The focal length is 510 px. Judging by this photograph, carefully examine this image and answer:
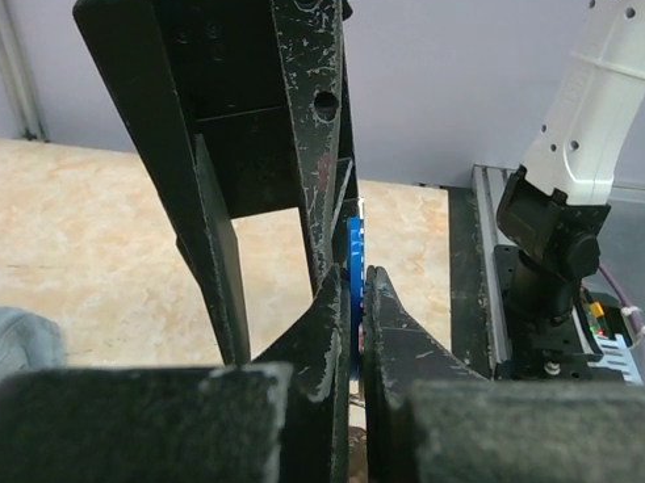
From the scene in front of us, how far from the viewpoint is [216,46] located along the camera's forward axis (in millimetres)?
165

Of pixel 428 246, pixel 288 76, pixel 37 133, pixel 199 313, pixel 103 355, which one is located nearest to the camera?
pixel 288 76

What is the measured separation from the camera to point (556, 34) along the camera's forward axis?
64.5cm

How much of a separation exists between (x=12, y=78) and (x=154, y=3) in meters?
0.823

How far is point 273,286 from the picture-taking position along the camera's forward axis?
21.62 inches

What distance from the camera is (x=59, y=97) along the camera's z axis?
2.786 ft

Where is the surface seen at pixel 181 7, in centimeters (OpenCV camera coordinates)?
(-4.3, -7.1, 15.5)

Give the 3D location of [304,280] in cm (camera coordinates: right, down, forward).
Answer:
(-1.9, 4.1, 55.8)

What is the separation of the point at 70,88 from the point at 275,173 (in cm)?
77.0

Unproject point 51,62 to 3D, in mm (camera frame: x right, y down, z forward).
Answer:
(-424, -282, 814)

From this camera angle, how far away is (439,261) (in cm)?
58.8

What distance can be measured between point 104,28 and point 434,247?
0.512m

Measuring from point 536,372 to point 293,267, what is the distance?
0.271 meters

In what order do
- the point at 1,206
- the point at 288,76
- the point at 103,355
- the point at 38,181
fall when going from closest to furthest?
1. the point at 288,76
2. the point at 103,355
3. the point at 1,206
4. the point at 38,181

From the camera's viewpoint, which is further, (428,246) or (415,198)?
(415,198)

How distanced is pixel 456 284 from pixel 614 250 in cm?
21.6

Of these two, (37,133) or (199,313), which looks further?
(37,133)

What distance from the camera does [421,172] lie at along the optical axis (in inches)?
31.42

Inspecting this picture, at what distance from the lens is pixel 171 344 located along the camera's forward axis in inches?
19.00

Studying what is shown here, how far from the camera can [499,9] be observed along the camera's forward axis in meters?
0.641

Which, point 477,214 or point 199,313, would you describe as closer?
point 199,313

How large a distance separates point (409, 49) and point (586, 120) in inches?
14.50

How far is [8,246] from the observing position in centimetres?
59.8
